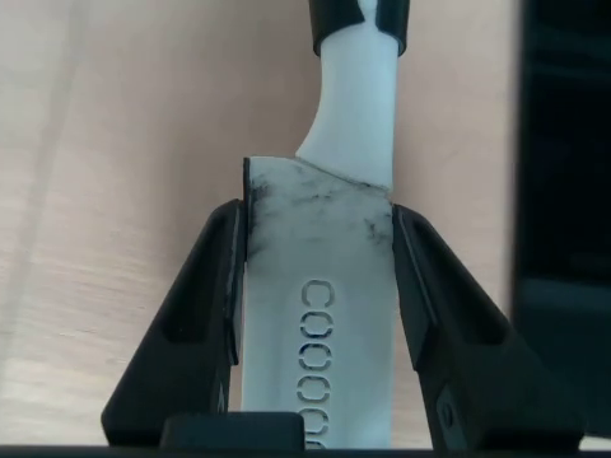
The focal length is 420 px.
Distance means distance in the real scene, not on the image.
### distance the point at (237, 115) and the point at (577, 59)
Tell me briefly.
Close to 17.9cm.

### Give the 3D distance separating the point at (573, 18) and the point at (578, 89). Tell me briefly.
Roughly 4.2cm in a straight line.

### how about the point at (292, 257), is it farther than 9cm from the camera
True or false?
True.

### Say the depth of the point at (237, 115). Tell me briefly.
Close to 20.0cm.

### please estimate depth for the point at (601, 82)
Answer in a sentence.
I'd say 22.0cm.

